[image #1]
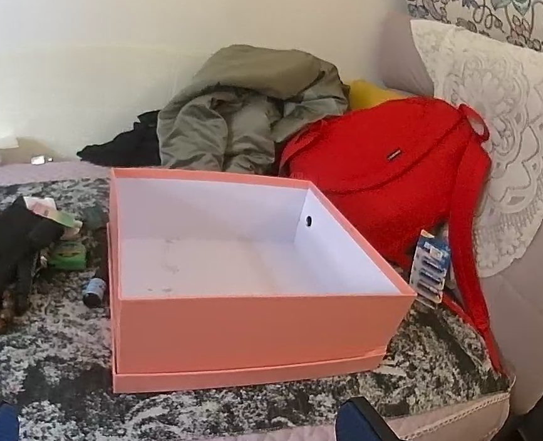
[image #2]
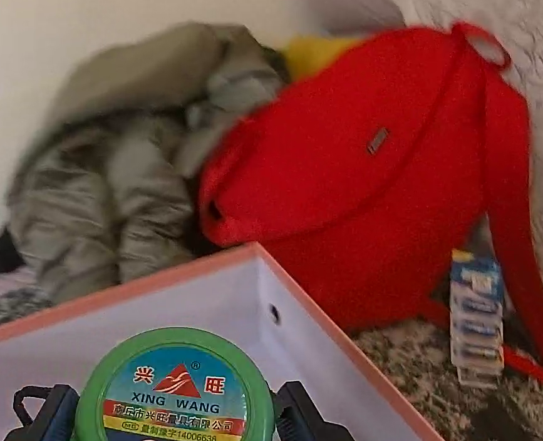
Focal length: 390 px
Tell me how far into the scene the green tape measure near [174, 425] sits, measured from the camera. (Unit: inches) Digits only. 3.5
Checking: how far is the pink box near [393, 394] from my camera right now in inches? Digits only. 8.9
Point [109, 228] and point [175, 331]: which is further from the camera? point [109, 228]
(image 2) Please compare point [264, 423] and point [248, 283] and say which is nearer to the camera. point [264, 423]
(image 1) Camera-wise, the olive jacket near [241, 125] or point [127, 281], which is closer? point [127, 281]
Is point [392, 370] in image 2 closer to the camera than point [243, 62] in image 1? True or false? True.
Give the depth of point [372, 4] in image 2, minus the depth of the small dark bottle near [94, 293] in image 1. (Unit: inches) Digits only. 5.8
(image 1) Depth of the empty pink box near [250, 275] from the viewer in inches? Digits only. 23.6
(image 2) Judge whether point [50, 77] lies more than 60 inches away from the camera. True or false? False.
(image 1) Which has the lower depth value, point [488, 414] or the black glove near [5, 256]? black glove near [5, 256]
